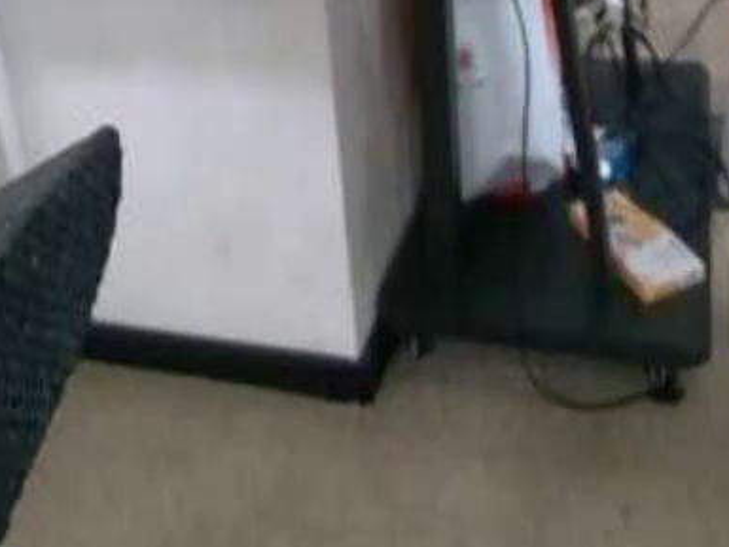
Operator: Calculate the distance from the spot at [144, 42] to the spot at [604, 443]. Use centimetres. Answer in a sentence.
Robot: The spot at [144, 42] and the spot at [604, 443] sit about 65.5 centimetres from each other.
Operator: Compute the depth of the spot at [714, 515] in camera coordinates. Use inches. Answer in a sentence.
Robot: In camera coordinates, the spot at [714, 515] has a depth of 39.7 inches.
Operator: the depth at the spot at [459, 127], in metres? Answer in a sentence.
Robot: The range from the camera to the spot at [459, 127] is 1.192 metres.
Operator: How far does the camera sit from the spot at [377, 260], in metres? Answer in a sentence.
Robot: In this image, the depth of the spot at [377, 260] is roughly 1.212 metres.
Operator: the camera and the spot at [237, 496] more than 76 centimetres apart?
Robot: yes
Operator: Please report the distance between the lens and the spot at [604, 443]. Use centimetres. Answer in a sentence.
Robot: Looking through the camera, the spot at [604, 443] is about 110.4 centimetres away.
